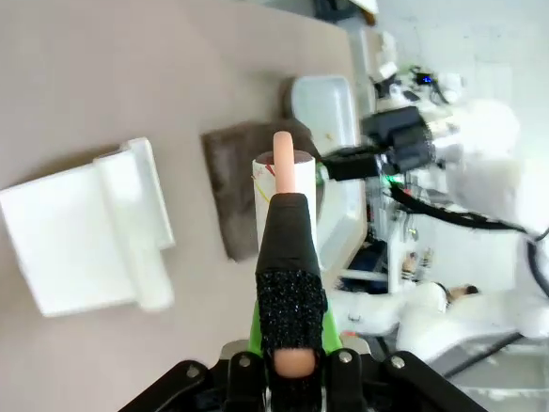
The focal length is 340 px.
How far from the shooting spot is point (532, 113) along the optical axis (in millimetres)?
2583

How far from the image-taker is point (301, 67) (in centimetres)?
59.4

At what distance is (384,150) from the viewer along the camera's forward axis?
0.40 m

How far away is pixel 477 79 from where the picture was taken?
2.79m

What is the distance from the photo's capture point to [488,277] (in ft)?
10.81

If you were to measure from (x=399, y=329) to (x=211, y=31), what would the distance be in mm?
817

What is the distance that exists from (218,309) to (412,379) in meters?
0.36

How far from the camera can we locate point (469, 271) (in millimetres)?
3385

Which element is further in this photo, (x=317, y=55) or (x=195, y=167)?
(x=317, y=55)

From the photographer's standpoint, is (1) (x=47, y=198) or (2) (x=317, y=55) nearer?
(1) (x=47, y=198)

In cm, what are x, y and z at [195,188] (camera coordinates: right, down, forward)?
(-8.8, -1.9, 37.2)

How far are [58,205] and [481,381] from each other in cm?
367.2

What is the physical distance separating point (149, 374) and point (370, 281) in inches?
87.63

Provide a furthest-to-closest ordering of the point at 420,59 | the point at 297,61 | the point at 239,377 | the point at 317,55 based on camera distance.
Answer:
the point at 420,59 → the point at 317,55 → the point at 297,61 → the point at 239,377

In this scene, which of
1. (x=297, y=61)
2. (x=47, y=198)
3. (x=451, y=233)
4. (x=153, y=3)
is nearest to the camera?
(x=47, y=198)

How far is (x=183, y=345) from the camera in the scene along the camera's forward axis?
360 millimetres

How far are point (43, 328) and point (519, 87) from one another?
12.174 ft

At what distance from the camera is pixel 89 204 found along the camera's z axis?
0.20 metres

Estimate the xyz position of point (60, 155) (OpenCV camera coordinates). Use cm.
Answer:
(-16.8, -4.0, 23.1)

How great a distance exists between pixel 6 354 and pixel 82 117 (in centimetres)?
20.2

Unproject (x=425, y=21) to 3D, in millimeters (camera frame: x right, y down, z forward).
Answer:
(1510, -1834, 2824)

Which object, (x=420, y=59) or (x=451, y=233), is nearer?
(x=420, y=59)

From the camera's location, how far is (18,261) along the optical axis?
200 millimetres
